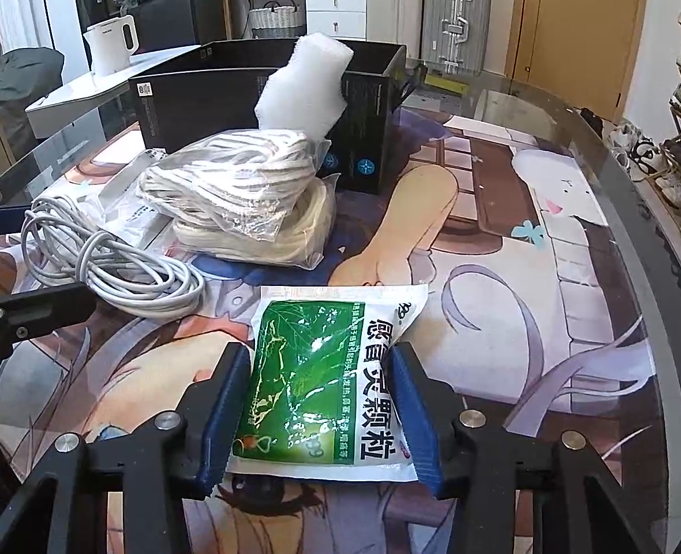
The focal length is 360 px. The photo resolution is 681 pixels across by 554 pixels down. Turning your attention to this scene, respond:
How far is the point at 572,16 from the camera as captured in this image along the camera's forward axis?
4.626 ft

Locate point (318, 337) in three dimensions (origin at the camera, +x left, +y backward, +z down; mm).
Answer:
(7, -122, 21)

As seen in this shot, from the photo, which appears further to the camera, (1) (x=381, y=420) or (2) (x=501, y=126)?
(2) (x=501, y=126)

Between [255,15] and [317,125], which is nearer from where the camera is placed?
[317,125]

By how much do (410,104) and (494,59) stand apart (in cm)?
217.3

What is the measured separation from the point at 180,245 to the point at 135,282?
1.17 inches

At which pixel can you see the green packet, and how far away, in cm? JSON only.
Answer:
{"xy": [331, 375], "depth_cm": 11.2}

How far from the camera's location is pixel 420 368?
0.100 m

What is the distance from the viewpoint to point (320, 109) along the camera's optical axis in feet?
0.497

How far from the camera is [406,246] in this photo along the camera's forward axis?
17.9 cm

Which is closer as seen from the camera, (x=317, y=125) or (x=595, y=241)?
(x=317, y=125)

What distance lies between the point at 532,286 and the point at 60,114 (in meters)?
1.366

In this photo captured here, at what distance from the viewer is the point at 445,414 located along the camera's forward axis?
79 mm

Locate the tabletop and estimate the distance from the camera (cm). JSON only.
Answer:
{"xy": [562, 282], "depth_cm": 16.5}

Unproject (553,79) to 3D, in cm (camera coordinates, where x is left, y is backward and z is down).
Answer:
(-144.9, -178.2, -129.3)

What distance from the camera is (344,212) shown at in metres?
0.197

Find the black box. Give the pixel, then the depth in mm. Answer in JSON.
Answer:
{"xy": [244, 108], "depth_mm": 186}

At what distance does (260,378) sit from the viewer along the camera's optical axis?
11.4 cm

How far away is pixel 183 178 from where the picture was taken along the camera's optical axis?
145 millimetres

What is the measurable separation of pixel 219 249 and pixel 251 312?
36 mm
